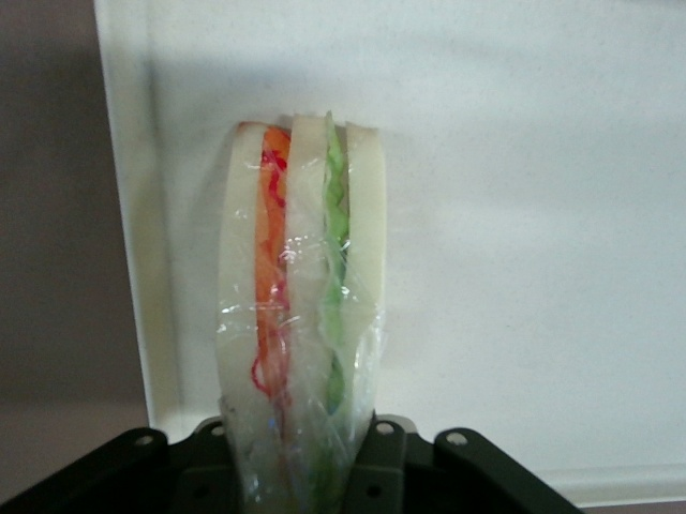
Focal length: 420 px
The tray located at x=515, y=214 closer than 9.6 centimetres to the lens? Nope.
